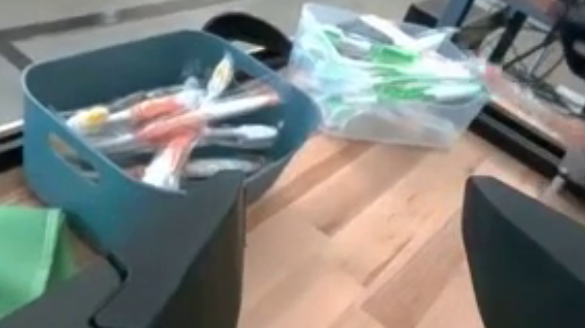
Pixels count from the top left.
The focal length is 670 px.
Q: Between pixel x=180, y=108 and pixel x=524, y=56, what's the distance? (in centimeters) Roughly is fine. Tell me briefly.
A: Pixel x=180, y=108 and pixel x=524, y=56 sit about 261 cm from each other.
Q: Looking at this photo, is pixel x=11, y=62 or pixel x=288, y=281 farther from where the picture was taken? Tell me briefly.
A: Ranking pixel x=11, y=62 and pixel x=288, y=281 by depth, the farther comes out as pixel x=11, y=62.
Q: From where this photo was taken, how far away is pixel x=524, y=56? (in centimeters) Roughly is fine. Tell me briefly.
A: From where the picture was taken, pixel x=524, y=56 is about 284 cm away.
